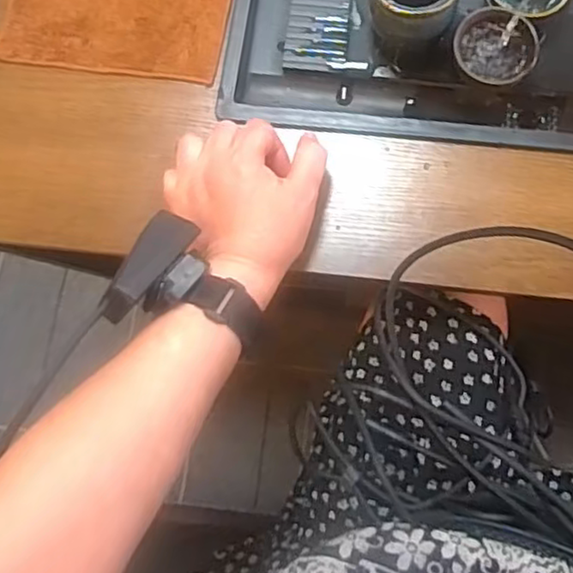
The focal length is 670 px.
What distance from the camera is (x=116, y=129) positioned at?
1.673ft

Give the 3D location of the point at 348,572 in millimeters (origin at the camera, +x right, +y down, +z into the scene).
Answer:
(37, 145, 390)

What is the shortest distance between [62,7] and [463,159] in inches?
13.20

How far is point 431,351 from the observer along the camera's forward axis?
1.746 ft

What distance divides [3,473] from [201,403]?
0.325 ft

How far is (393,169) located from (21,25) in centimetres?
31.1

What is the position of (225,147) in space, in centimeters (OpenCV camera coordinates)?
(-4.0, -9.8, 45.2)

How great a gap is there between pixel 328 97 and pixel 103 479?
0.31 metres

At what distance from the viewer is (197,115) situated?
1.638 feet

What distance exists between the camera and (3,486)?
340 mm

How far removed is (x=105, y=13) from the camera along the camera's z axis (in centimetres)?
50.9

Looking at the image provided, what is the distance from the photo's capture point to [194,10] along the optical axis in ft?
1.65

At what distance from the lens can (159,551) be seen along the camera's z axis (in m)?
0.85

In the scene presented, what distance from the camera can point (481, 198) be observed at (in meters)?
0.47

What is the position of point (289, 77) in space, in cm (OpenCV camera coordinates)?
(0.3, -16.8, 51.1)

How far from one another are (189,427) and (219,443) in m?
0.62

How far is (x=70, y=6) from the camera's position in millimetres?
513
